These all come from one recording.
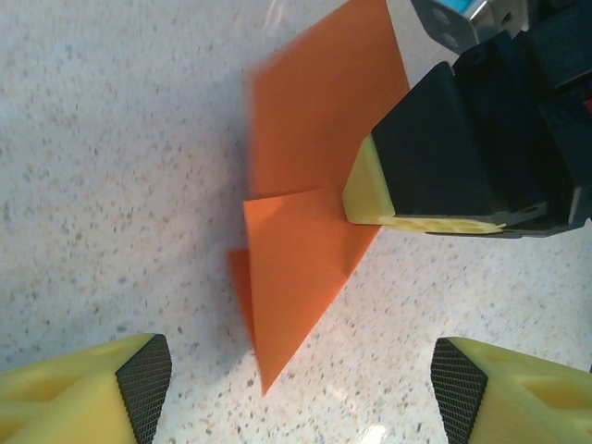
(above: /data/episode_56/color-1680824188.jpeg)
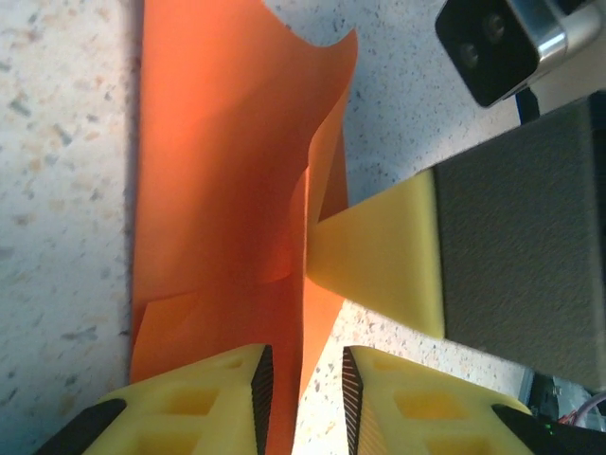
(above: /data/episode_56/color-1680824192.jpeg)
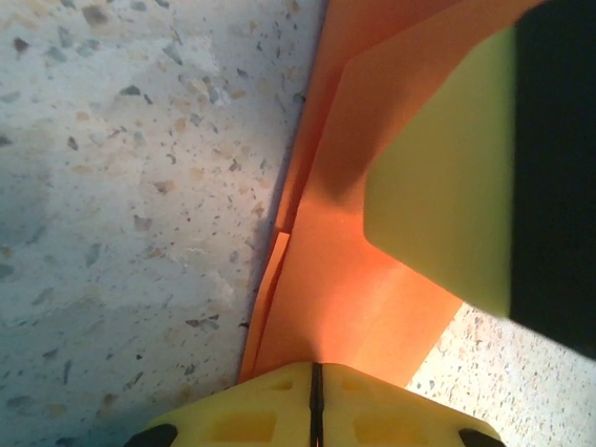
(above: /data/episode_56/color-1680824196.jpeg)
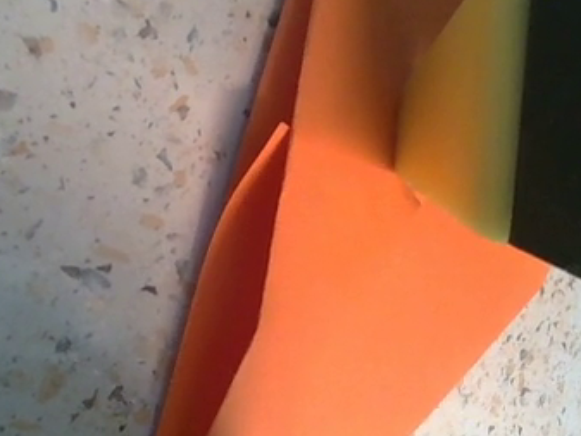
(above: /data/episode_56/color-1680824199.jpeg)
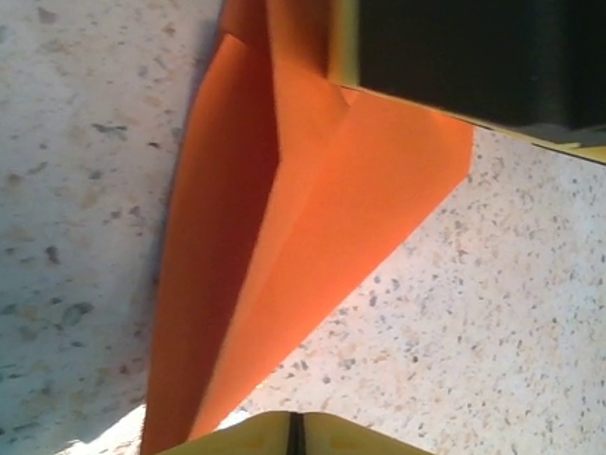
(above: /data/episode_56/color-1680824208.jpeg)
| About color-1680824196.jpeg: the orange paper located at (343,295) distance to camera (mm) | 95 |
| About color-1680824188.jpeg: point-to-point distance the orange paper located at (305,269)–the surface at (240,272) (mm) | 61 |
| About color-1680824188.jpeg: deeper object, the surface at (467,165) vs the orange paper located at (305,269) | orange paper located at (305,269) |
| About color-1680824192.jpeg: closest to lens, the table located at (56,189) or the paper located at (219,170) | table |
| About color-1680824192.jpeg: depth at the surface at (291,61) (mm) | 138 |
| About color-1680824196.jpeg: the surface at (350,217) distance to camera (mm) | 93 |
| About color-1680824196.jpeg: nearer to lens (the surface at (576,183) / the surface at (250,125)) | surface at (576,183) |
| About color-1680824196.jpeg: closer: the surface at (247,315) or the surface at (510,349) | surface at (247,315) |
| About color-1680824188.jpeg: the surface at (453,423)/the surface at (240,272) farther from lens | surface at (240,272) |
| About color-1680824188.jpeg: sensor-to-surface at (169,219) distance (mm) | 225 |
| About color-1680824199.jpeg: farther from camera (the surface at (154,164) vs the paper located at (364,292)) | paper located at (364,292) |
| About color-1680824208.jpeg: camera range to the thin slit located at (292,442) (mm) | 78 |
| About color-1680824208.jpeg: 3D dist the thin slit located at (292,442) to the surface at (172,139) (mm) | 65 |
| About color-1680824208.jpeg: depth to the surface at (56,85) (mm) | 97 |
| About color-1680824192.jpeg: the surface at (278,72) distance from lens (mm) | 132 |
